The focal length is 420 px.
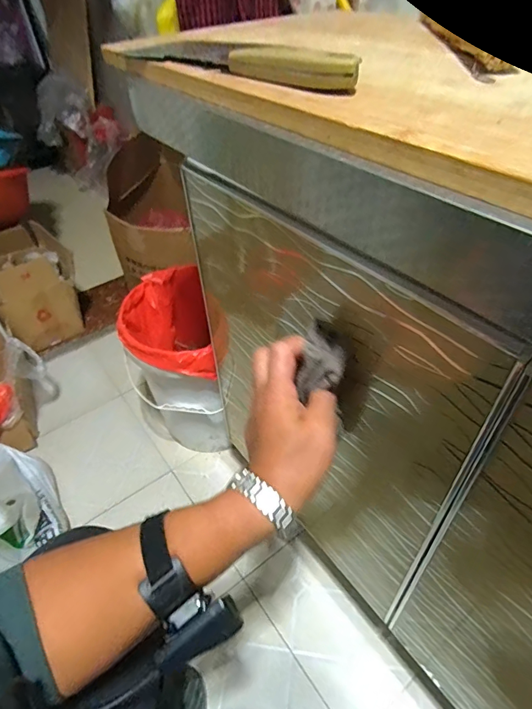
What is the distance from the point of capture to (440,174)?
0.23m

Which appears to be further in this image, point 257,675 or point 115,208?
point 115,208

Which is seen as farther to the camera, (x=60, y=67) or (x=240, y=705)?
(x=60, y=67)

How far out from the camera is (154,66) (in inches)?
16.40

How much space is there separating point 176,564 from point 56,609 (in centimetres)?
8.9

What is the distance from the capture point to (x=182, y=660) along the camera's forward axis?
33.5cm

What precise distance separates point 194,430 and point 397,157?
0.82 metres

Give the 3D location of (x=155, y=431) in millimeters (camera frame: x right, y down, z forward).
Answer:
(-273, 190, 1050)

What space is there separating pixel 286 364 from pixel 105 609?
0.24m

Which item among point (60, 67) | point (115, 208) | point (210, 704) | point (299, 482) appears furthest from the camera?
point (60, 67)

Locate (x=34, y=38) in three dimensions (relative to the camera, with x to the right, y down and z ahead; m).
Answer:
(-1.088, -1.486, 1.994)

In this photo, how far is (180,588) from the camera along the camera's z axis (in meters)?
0.33

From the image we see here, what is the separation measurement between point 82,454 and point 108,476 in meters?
0.10

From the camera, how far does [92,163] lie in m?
1.94

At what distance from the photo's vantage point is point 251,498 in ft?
1.17

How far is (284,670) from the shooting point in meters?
0.71

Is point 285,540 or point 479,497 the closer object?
point 479,497

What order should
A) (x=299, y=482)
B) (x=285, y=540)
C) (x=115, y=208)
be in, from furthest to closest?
(x=115, y=208), (x=285, y=540), (x=299, y=482)

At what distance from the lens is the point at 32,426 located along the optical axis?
101.6cm

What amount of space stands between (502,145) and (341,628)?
2.571ft

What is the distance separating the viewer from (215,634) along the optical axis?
33.9 cm

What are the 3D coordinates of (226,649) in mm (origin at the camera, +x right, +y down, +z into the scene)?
(-69, 510, 734)

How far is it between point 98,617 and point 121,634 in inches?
0.85
